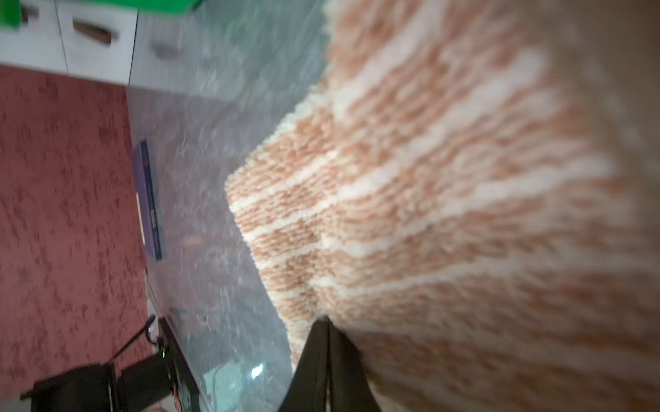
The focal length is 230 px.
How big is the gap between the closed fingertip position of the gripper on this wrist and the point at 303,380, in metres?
0.03

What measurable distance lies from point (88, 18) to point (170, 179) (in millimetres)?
237

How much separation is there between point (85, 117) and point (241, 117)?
0.58m

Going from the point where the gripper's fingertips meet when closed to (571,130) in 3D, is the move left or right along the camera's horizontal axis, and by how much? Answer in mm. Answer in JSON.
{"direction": "right", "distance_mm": 45}

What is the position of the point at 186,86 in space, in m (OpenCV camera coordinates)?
(-0.126, -0.099, 0.209)

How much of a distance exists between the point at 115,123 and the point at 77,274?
321 mm

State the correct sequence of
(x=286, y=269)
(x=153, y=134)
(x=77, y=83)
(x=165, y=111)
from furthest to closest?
1. (x=77, y=83)
2. (x=153, y=134)
3. (x=165, y=111)
4. (x=286, y=269)

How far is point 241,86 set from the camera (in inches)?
5.50

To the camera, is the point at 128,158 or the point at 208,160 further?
the point at 128,158

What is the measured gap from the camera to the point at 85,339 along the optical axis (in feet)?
1.73

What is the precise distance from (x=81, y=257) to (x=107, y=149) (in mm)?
228

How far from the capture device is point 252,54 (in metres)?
0.13

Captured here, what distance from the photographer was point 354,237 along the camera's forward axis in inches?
3.03

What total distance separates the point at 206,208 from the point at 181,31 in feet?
0.48

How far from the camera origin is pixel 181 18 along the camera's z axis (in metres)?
0.20

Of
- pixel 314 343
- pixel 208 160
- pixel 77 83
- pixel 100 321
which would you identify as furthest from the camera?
pixel 100 321

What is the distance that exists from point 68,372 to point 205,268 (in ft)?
0.89

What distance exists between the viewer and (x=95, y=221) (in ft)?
1.68

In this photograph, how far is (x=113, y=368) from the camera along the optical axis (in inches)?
12.95

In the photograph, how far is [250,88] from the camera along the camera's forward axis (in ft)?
0.43

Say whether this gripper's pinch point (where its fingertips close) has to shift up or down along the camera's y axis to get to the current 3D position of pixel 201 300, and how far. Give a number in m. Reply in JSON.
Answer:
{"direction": "down", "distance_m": 0.047}

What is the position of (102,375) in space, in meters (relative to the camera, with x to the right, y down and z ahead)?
(-0.300, 0.216, 0.310)

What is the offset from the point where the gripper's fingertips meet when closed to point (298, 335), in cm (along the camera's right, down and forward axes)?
(-1.3, 0.6, 1.1)

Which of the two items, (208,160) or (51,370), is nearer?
(208,160)

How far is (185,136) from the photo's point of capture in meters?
0.23

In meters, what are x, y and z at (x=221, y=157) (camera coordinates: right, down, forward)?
(-0.078, -0.031, 0.172)

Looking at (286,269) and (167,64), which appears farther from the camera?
(167,64)
